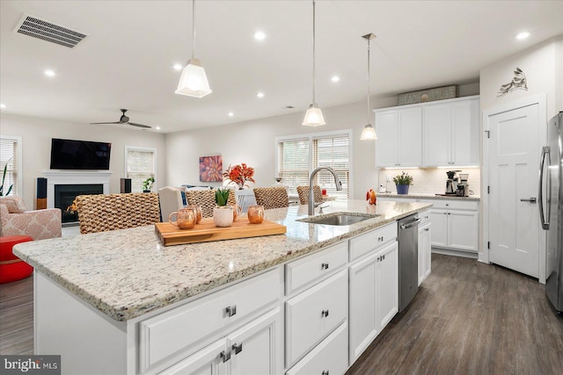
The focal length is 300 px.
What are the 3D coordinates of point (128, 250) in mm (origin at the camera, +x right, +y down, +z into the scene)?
(-629, 261, 1225)

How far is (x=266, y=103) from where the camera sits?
6.01m

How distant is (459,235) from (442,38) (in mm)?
2784

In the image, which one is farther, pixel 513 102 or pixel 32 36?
pixel 513 102

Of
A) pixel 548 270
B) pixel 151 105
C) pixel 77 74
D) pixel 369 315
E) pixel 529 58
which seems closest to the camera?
pixel 369 315

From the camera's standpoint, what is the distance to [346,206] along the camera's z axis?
9.77 ft

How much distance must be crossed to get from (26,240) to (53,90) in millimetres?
2810

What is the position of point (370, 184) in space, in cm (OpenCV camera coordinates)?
(175, -5, 583)

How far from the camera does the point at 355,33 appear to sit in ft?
10.3

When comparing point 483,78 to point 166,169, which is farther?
point 166,169

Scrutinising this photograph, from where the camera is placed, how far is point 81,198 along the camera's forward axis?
183 centimetres

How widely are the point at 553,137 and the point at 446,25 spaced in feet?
4.79

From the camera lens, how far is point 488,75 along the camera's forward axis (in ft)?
13.4

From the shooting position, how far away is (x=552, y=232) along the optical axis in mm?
2697

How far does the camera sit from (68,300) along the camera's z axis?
0.96 metres

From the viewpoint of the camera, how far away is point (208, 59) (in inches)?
150

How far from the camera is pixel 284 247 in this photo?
1.28 meters

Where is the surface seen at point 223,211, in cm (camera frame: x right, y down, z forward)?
(-29, 12, 151)

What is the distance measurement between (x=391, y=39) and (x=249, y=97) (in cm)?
293

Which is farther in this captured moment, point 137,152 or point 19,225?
point 137,152

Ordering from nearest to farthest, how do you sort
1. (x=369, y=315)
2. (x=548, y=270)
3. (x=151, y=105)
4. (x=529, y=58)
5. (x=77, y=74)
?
(x=369, y=315) < (x=548, y=270) < (x=529, y=58) < (x=77, y=74) < (x=151, y=105)

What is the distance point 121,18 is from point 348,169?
15.0ft

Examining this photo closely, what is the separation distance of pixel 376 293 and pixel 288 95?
4.21 meters
